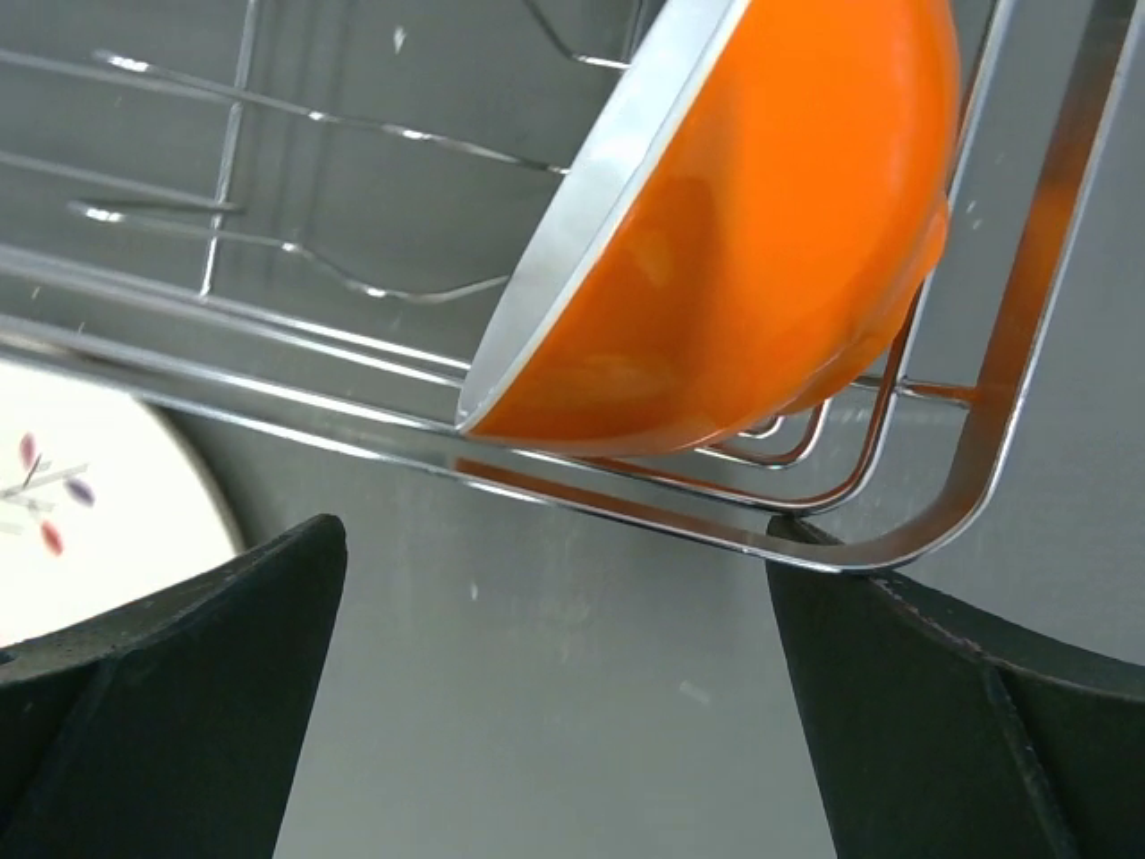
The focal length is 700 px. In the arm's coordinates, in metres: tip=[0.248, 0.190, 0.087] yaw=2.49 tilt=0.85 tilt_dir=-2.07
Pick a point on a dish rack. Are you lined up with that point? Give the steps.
Dish rack: at (172, 294)
Going straight down, the gripper lands at: (596, 492)
Error right in the picture: about -0.146 m
Error up in the picture: about 0.065 m
Picture right, in the arm's axes = (cos(yaw), sin(yaw)) = (cos(2.49), sin(2.49)) = (-0.795, 0.606)
Picture up, in the arm's axes = (-sin(yaw), cos(yaw)) = (-0.606, -0.795)
Move = error right * picture right + error up * picture up = -0.146 * (-0.795, 0.606) + 0.065 * (-0.606, -0.795) = (0.077, -0.140) m
Goal = tip + move = (0.248, 0.190) + (0.077, -0.140) = (0.325, 0.050) m
Distance to move = sqrt(0.077^2 + (-0.140)^2) = 0.160 m
Lined up (within 0.02 m)? 0.160 >= 0.02, so no
